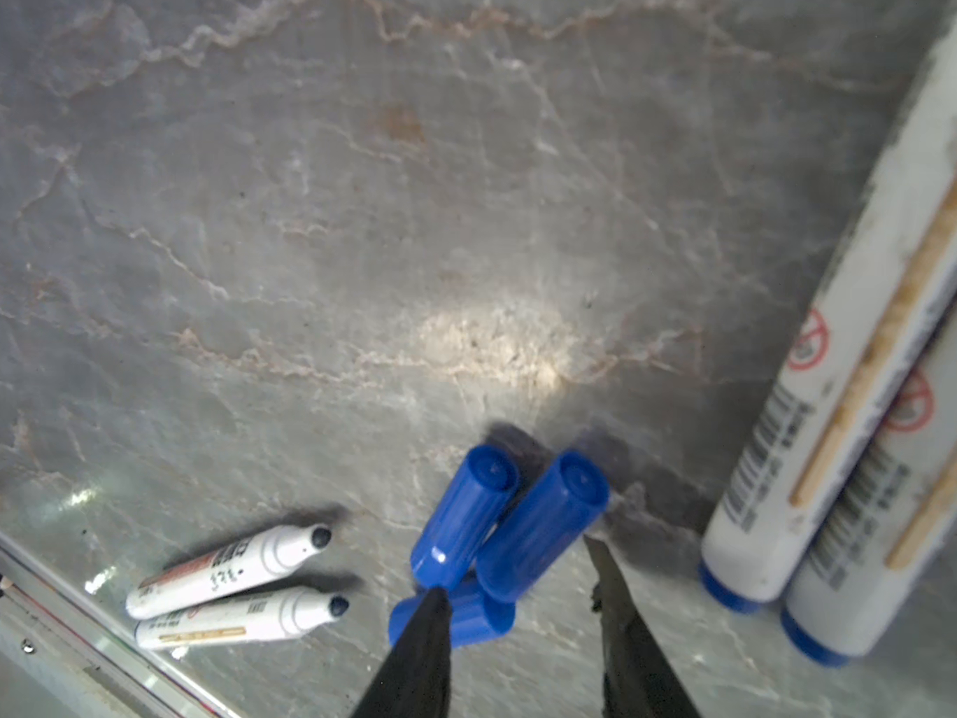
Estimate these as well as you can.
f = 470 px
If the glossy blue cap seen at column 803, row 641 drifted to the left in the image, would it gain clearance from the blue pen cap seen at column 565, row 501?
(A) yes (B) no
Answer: B
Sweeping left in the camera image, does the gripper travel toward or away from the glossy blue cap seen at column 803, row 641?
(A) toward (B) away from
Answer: B
